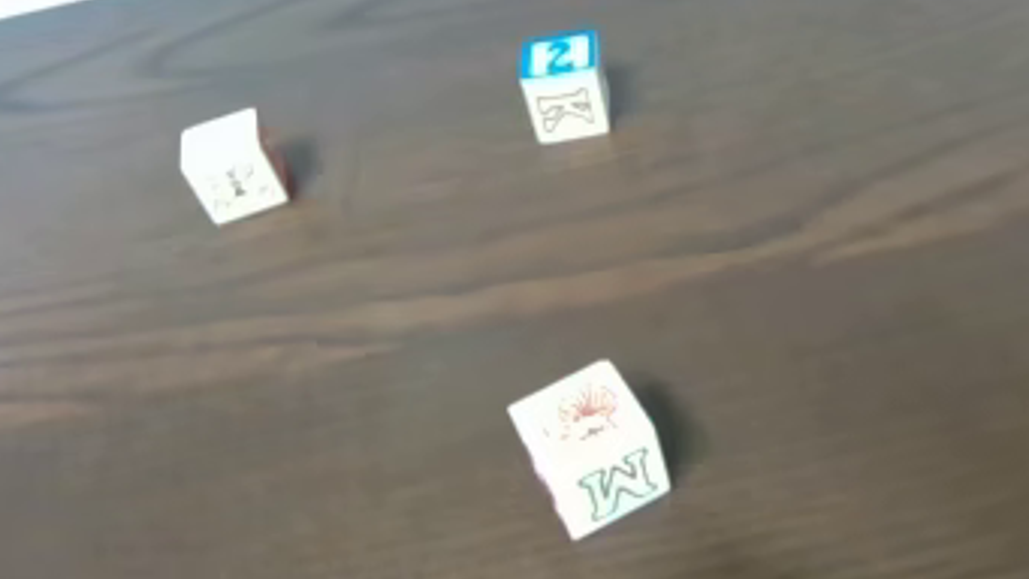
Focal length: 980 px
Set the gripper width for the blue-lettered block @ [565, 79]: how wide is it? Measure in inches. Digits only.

1.3

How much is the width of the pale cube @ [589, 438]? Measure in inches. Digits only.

1.2

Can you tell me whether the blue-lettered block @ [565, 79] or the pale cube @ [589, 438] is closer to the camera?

pale cube

